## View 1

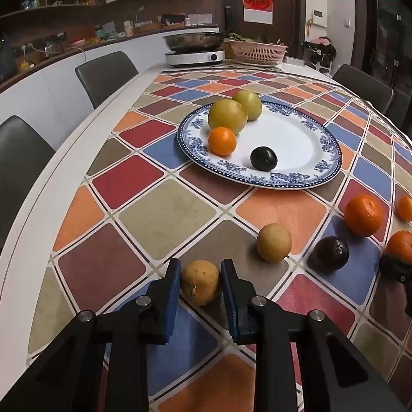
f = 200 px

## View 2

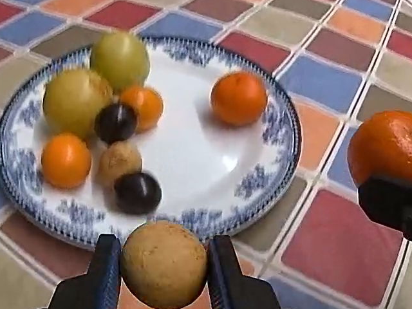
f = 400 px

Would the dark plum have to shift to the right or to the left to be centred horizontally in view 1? Left.
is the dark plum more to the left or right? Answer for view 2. Left.
